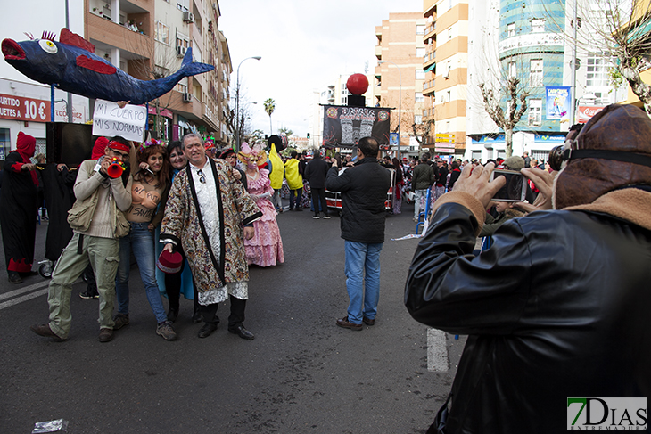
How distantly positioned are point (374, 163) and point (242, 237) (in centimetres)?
166

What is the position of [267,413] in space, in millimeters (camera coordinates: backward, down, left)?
(-3193, 1380, 409)

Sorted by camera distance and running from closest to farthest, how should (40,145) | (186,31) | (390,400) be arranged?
(390,400) < (40,145) < (186,31)

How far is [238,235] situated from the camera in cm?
455

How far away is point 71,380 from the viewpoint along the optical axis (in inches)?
143

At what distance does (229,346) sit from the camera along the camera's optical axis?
4.38m

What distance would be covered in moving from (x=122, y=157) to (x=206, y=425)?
9.08 feet

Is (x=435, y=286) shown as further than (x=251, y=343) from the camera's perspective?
No

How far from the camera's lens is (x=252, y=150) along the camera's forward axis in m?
7.56

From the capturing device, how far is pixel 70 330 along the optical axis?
471 centimetres

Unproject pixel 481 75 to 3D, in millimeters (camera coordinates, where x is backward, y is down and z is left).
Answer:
(-34156, -10622, -11657)

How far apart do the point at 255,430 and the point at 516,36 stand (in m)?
36.8

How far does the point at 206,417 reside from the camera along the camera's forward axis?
3.13 meters

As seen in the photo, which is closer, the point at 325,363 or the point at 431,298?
the point at 431,298

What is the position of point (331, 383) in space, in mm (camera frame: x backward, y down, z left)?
(-3668, 1342, -47)

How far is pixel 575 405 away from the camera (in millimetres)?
1087

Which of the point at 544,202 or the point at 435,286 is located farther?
the point at 544,202

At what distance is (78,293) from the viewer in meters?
5.98

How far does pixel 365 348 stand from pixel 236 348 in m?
1.23

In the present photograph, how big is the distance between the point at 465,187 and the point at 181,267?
3791 millimetres

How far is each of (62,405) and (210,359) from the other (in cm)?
118

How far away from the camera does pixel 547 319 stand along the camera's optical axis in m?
1.09

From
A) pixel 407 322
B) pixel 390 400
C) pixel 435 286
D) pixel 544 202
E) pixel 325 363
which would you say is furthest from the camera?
pixel 407 322
